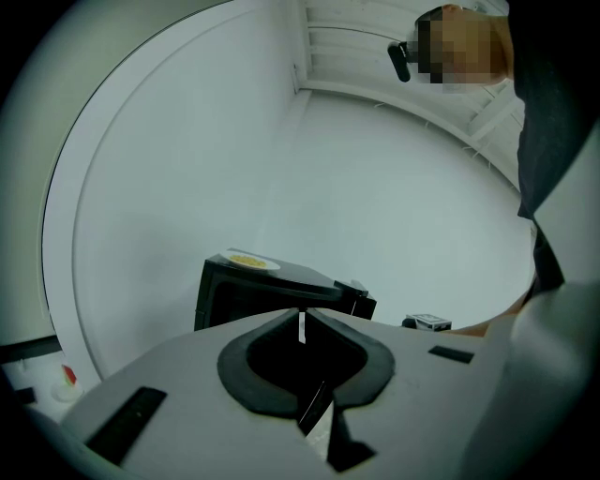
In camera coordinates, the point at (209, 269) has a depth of 24.6 cm.
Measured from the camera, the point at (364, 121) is 104.7 cm away.
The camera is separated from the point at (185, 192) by 48.4 cm.
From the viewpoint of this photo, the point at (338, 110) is 107.9 cm away.
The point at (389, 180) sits 98.4 cm from the camera.
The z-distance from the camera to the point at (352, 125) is 105.2 cm.
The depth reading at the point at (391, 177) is 98.4 cm.
